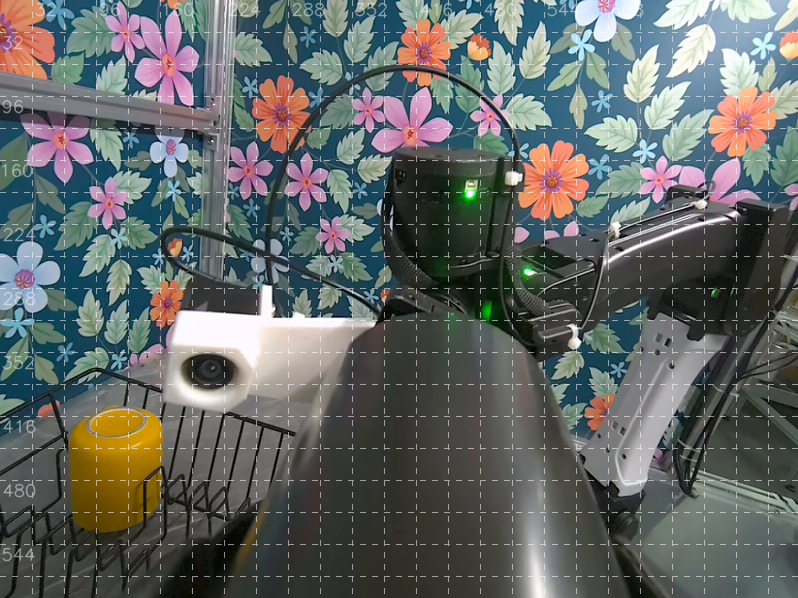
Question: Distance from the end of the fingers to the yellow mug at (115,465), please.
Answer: 42.9 cm

